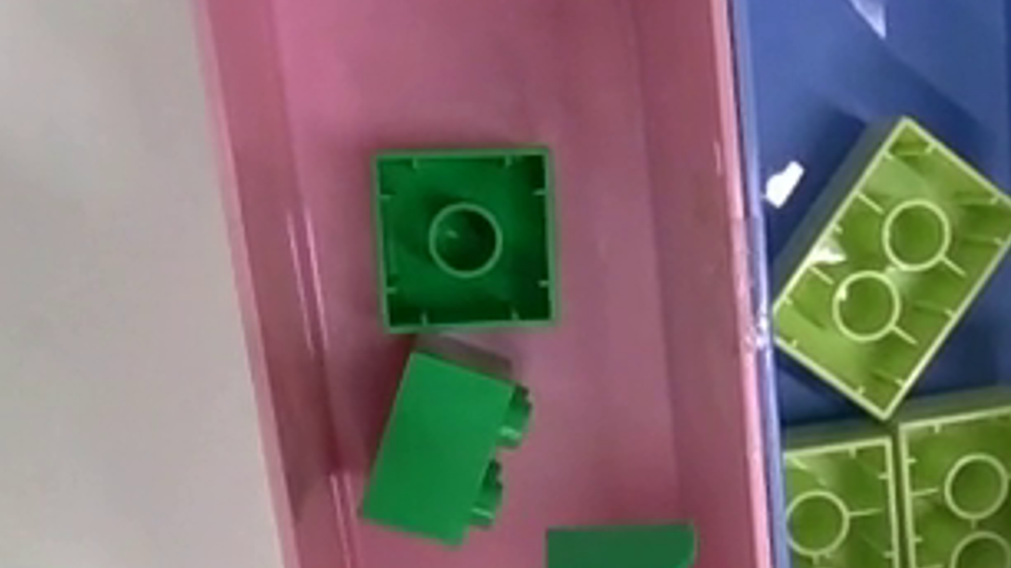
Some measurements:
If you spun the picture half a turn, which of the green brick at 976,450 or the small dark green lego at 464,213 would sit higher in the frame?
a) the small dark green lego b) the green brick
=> b) the green brick
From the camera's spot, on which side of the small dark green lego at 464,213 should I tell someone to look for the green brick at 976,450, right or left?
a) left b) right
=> b) right
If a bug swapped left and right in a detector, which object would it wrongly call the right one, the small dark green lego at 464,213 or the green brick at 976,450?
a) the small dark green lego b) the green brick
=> a) the small dark green lego
